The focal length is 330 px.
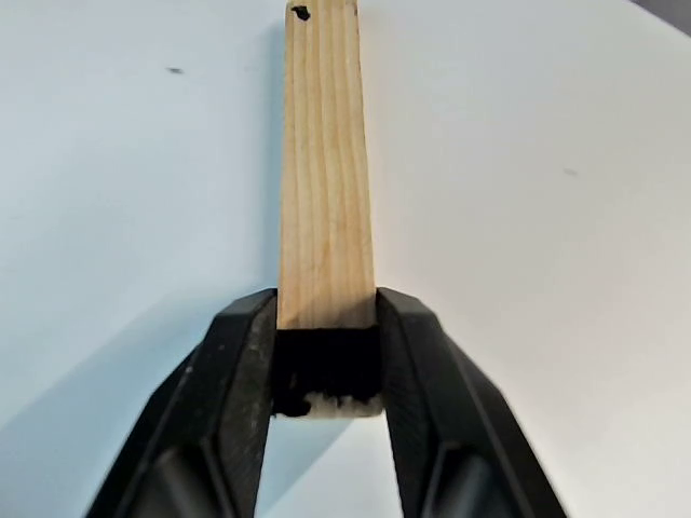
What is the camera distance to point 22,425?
0.306 ft

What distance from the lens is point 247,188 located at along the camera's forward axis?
119 millimetres

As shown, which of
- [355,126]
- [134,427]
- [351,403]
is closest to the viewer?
[134,427]

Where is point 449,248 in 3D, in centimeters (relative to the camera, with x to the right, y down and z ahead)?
(3.7, -1.0, 11.2)

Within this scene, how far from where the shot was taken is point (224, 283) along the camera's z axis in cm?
10.8

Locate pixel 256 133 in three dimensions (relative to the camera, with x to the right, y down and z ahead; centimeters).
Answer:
(-3.2, -5.6, 12.6)

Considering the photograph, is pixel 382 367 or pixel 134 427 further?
pixel 382 367

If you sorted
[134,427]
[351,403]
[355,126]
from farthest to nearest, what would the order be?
1. [355,126]
2. [351,403]
3. [134,427]

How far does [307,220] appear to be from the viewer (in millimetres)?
98

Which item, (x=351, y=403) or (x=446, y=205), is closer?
(x=351, y=403)

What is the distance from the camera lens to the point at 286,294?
0.300 ft

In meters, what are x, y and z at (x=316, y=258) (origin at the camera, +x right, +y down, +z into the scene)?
(-0.007, -0.006, 0.094)

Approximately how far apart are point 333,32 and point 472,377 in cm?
12.6

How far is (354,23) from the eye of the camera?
121 millimetres

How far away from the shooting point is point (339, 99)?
0.111 meters

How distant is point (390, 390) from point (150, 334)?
0.247 feet

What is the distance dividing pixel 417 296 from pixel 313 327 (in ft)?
0.123

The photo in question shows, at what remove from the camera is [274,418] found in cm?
8.6

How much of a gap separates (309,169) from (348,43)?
0.054 meters

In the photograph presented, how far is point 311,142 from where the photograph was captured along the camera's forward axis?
0.348ft

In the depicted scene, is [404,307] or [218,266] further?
[218,266]

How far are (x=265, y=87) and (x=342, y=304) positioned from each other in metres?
0.099
